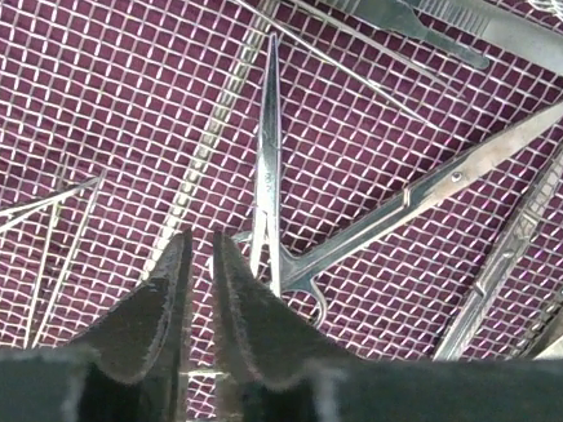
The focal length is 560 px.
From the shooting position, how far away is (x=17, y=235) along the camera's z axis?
190 mm

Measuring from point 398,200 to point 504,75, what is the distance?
5.2cm

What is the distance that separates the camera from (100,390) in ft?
0.14

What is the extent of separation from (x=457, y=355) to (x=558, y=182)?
0.253ft

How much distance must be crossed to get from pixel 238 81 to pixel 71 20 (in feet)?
0.18

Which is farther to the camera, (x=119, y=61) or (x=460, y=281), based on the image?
(x=460, y=281)

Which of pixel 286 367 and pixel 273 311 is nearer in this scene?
pixel 286 367

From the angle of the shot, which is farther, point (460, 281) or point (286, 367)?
point (460, 281)

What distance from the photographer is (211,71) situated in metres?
0.17

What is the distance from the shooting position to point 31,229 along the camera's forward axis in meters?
0.19

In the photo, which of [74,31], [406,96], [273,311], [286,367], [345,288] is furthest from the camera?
[345,288]

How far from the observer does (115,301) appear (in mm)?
94

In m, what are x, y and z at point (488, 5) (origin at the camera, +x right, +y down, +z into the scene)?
(0.061, -0.061, 0.172)

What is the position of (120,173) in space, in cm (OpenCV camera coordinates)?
(-5.4, -1.3, 18.3)

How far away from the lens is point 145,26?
0.16 metres

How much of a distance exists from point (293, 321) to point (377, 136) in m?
0.11

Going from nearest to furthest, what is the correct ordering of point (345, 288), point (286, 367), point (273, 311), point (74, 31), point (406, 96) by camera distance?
point (286, 367)
point (273, 311)
point (74, 31)
point (406, 96)
point (345, 288)

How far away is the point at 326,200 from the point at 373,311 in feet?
0.17

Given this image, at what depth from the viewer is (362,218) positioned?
0.20 meters

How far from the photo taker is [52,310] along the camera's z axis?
20.4cm

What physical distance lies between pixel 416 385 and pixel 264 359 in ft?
0.14

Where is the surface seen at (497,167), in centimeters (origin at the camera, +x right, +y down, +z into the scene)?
(7.3, -1.5, 20.0)

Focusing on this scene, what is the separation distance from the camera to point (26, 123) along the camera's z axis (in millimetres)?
171
